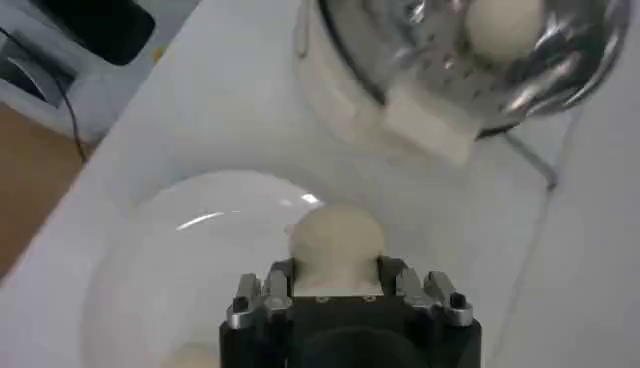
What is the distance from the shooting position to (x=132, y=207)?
0.367 metres

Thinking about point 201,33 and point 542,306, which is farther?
point 542,306

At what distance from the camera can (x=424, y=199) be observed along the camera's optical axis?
465 millimetres

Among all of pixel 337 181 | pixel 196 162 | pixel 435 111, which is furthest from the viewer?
pixel 337 181

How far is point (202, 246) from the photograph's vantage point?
37.4cm

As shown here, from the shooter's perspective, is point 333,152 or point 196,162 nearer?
point 196,162

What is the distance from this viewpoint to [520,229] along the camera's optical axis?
1.650ft

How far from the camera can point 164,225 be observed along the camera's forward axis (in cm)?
35.7

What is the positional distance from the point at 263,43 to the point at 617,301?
1.779 feet

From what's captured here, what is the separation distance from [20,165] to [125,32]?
1.752 feet

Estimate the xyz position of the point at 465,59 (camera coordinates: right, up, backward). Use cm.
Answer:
(15.0, 13.5, -33.9)

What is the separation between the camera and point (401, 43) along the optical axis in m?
0.314

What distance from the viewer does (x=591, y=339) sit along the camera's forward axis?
0.387 m

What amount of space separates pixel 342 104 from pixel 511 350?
42.2 centimetres

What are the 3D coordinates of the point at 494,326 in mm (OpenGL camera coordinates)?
(250, -200, -470)

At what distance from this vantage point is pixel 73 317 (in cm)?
34.1

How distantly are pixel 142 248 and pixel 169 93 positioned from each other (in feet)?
0.606

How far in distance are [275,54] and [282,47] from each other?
0.015 m

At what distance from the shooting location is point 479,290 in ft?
1.543

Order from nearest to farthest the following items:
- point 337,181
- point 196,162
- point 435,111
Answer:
point 435,111
point 196,162
point 337,181

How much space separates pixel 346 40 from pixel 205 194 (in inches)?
8.72

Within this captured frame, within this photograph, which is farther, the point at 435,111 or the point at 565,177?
the point at 565,177

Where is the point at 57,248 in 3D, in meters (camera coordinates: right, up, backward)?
(-0.284, -0.064, -0.344)
